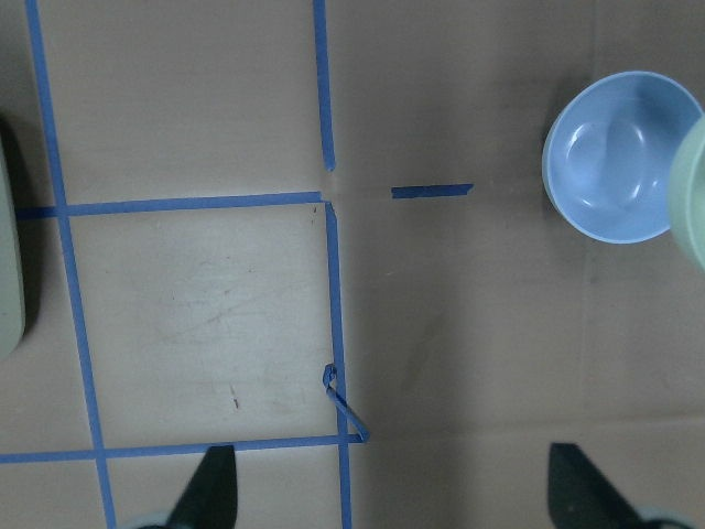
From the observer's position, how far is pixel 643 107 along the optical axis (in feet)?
1.41

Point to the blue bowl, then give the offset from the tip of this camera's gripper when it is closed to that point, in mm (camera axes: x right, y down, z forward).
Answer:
(611, 157), offset (215, -154, 293)

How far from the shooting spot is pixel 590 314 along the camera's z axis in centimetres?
48.9

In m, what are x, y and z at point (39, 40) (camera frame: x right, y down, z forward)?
(-0.269, -0.189, 0.429)

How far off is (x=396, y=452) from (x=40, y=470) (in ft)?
1.16

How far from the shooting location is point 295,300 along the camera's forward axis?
1.566 ft

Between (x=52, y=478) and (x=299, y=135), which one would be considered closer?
(x=299, y=135)

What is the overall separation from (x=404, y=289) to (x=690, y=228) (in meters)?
0.23

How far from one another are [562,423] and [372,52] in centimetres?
39.8

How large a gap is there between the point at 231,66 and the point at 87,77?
0.12 meters

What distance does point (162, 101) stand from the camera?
0.44 m

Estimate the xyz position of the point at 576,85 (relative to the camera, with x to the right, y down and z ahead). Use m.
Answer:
(0.194, -0.158, 0.451)

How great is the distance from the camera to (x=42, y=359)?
0.48 m

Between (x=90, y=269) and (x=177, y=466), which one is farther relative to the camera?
(x=177, y=466)

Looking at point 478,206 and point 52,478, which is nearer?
point 478,206

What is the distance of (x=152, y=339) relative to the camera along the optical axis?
1.575ft

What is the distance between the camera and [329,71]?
0.44 metres

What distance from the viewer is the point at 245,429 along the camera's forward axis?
1.642 ft
